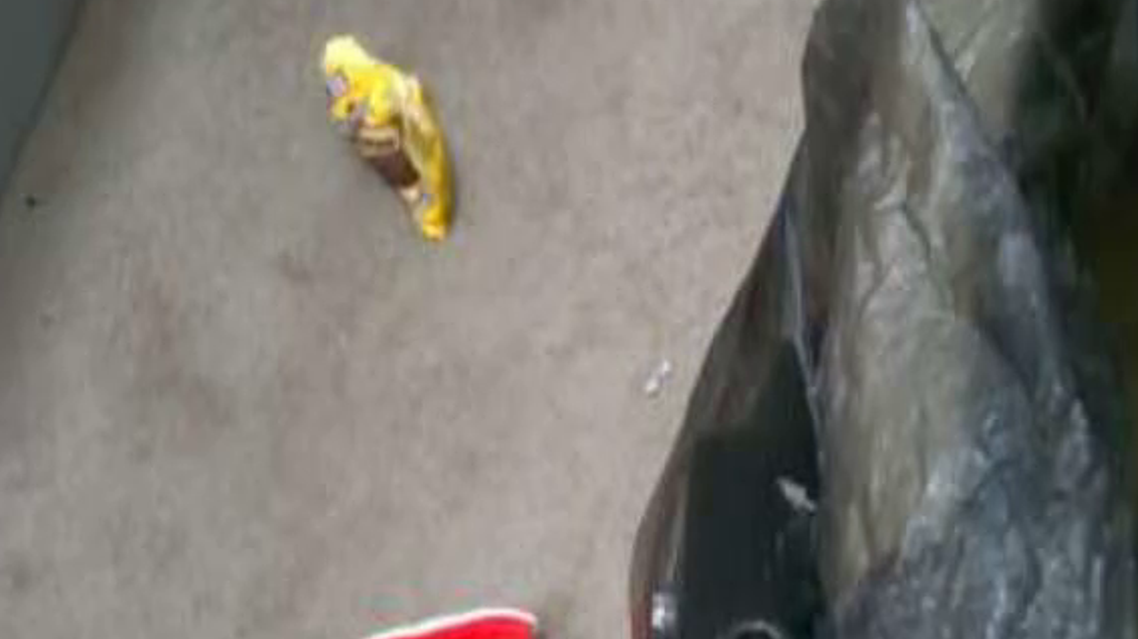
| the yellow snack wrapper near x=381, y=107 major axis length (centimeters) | 17.4 |
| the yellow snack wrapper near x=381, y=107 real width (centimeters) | 6.7 |
